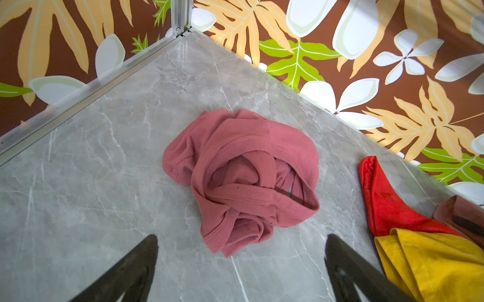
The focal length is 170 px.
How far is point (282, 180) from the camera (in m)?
0.268
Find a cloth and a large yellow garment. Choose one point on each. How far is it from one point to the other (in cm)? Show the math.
Cloth: pixel (244, 159), depth ≈ 22.1 cm
Large yellow garment: pixel (432, 264), depth ≈ 22.4 cm
Gap across the image ≈ 28.1 cm
Depth gap = 22.4 − 22.1 = 0.3 cm
Total distance = √(gap across the image² + depth gap²) = √(28.1² + 0.3²) = 28.1 cm
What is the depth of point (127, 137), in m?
0.249
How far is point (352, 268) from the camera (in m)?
0.073
